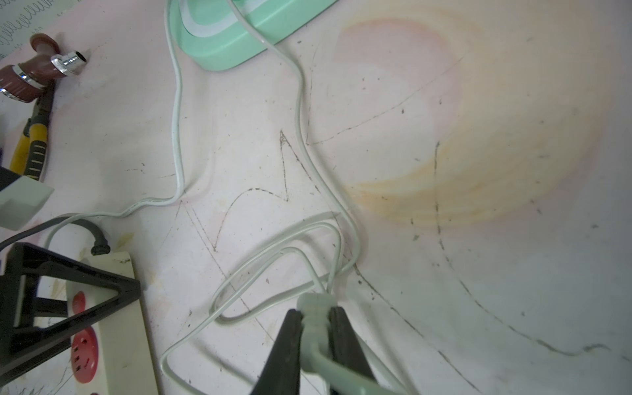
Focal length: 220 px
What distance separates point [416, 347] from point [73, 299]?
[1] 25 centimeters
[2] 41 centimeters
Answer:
1
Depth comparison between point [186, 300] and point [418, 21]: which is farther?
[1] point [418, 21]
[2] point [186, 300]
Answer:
2
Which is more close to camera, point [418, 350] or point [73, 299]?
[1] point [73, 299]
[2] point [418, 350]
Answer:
2
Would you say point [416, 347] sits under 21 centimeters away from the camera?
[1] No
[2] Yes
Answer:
2
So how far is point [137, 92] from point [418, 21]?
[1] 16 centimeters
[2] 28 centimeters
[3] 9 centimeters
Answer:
2
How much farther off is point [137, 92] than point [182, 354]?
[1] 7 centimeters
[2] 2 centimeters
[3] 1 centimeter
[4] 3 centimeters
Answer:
1
